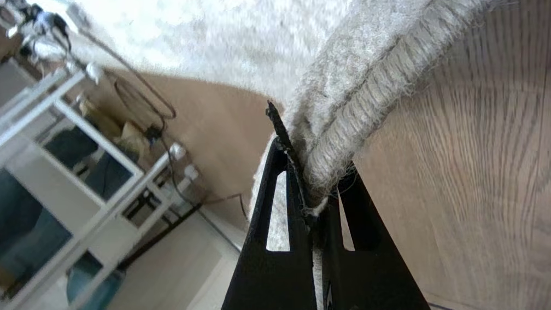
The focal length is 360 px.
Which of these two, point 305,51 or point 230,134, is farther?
point 230,134

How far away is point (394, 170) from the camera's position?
0.505 meters

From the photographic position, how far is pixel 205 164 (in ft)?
3.979

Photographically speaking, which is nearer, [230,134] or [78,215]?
[230,134]

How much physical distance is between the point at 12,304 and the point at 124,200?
0.408 m

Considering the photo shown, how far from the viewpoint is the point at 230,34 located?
19.35 inches

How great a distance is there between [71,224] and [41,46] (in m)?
0.613

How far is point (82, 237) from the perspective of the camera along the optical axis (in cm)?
106.1

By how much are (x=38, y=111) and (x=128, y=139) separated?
47.2cm

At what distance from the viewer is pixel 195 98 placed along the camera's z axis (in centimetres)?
79.4

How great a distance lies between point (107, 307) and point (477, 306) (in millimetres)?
1811

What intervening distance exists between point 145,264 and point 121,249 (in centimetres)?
79.7

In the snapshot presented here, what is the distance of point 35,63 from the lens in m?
1.654

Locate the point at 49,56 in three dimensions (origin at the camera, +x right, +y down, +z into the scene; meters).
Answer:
(-0.762, -0.334, 1.201)

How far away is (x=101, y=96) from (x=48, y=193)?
16.64 inches

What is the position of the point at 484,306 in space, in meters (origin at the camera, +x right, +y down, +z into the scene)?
(0.396, 0.287, 0.661)

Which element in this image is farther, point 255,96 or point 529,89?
point 255,96

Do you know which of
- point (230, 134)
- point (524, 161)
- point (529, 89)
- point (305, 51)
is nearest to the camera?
point (529, 89)

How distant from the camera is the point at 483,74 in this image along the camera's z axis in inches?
12.05

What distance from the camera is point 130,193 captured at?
44.52 inches

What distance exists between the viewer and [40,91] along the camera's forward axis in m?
1.176

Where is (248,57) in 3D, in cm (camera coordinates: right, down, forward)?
(-3.8, -13.9, 51.3)

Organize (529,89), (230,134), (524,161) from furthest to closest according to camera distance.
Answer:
(230,134) → (524,161) → (529,89)
